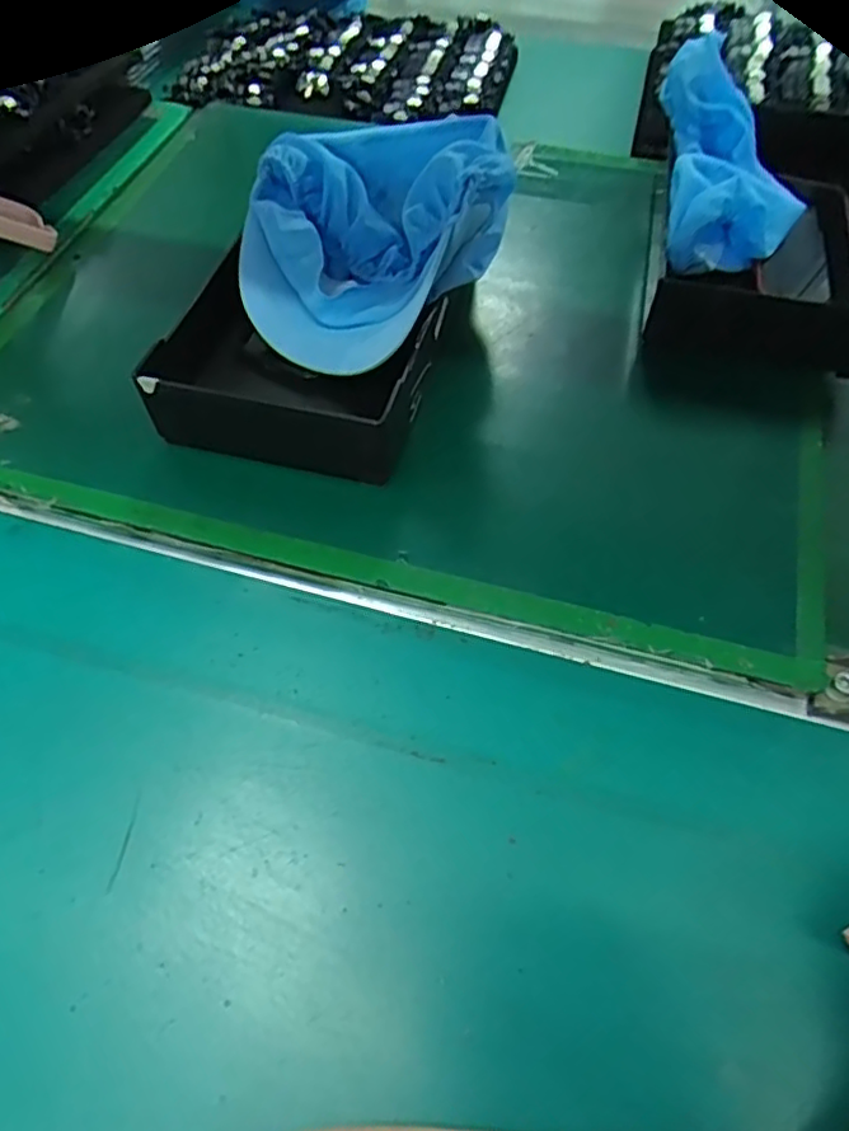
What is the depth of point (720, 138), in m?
0.508
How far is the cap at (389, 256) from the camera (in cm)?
49.3
